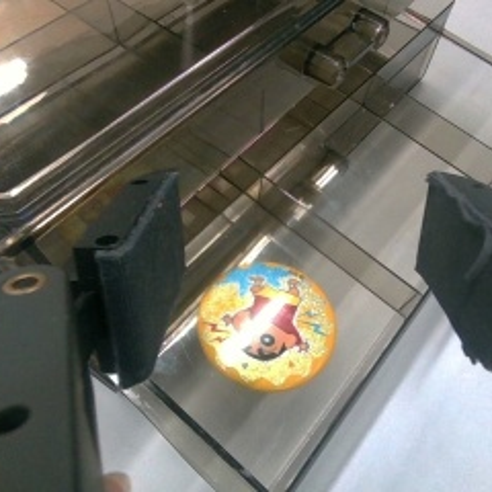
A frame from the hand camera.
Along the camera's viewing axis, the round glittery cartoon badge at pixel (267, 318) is 14cm out.
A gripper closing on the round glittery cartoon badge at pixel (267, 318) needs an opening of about 4cm.
